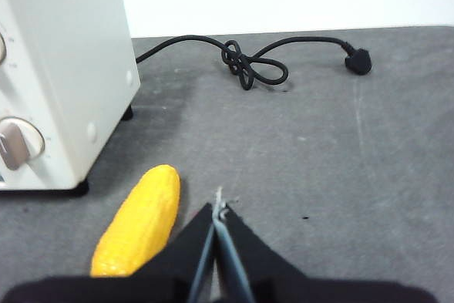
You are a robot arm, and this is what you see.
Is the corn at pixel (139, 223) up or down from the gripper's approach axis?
Down.
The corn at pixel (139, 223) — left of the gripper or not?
Yep.
